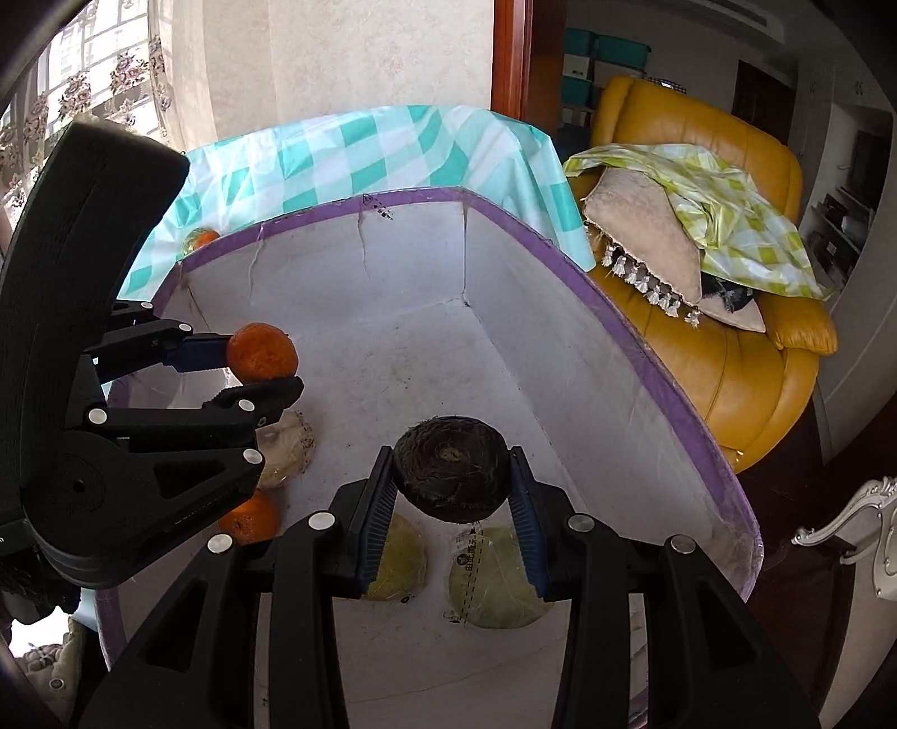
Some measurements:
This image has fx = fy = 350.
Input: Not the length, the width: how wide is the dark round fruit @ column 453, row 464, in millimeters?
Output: 37 mm
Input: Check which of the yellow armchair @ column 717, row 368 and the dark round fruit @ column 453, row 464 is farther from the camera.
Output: the yellow armchair
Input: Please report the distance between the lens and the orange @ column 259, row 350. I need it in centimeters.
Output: 14.2 cm
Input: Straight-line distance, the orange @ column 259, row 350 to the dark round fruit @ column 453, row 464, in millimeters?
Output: 103 mm
